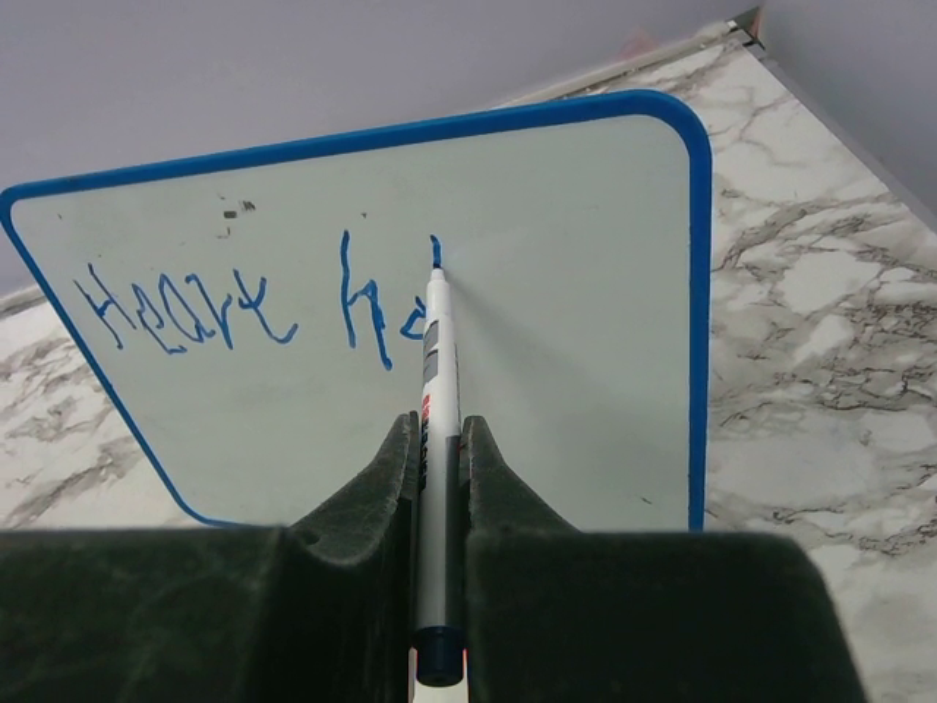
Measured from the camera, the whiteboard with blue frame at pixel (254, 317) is 0.241 m away.
